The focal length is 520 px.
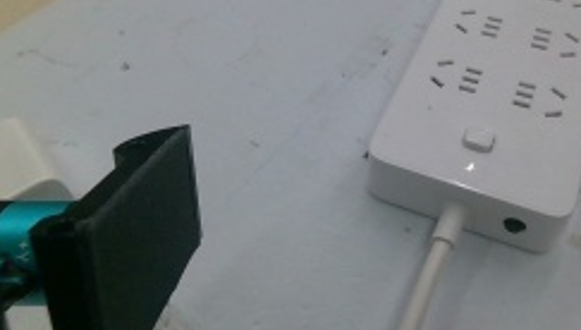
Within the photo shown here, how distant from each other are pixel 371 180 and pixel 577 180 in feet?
0.276

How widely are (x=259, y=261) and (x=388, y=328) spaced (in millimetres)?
61

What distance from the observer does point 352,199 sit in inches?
9.36

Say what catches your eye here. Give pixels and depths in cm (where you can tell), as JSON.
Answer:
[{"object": "cord", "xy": [417, 321]}, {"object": "strip", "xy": [496, 65], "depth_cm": 23.8}]

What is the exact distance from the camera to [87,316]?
0.236 feet

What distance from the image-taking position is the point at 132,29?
33.1cm

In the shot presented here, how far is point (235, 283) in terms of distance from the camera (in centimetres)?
22.1

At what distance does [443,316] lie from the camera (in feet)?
0.658

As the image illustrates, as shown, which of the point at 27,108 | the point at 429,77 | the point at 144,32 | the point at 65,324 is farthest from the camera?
the point at 144,32

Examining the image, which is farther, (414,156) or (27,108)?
(27,108)

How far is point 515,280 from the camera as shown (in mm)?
205

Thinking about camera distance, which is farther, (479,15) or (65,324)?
(479,15)

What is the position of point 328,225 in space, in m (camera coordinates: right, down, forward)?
(0.018, 0.027, 0.231)

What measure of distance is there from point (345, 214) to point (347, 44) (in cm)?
11.5

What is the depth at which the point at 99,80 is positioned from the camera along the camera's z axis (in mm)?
306

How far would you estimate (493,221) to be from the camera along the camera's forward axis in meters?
0.205

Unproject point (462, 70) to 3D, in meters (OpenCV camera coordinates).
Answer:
(0.082, -0.045, 0.238)

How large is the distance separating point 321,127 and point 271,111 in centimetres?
3.0
